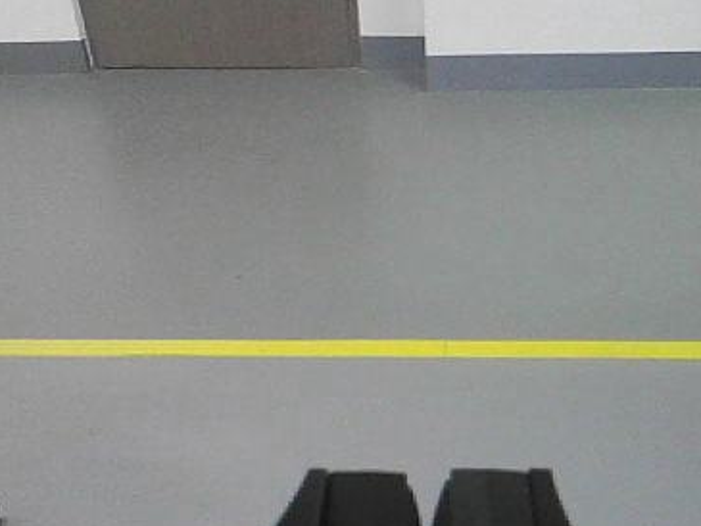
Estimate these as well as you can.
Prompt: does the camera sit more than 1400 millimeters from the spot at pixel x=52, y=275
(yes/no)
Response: yes

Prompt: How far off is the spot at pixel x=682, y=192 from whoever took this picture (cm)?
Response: about 221.0 centimeters

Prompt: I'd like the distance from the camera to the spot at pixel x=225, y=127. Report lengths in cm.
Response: about 281.4 centimeters

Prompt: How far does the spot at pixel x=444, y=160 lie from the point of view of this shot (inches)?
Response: about 97.9 inches

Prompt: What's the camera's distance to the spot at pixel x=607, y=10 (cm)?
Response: about 277.8 centimeters

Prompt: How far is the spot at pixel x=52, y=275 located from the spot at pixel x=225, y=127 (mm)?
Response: about 870 millimeters

